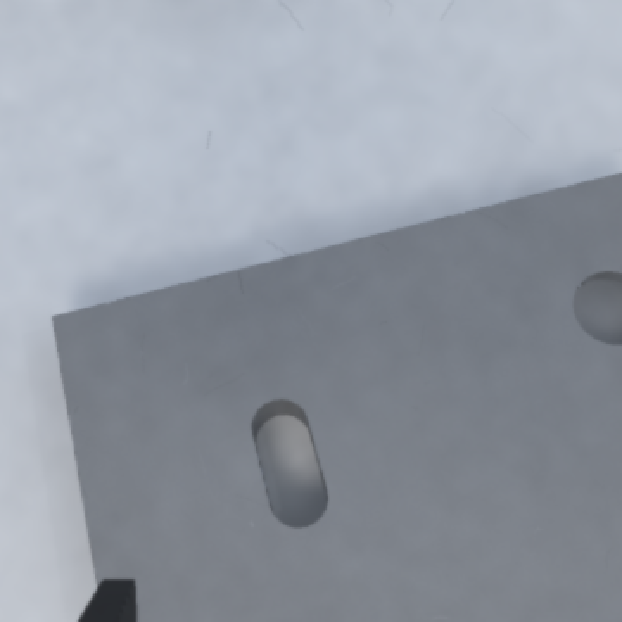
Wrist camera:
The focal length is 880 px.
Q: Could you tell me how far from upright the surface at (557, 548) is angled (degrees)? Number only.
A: 90
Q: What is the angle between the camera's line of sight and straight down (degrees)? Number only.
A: 22
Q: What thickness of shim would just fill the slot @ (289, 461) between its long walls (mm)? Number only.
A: 14
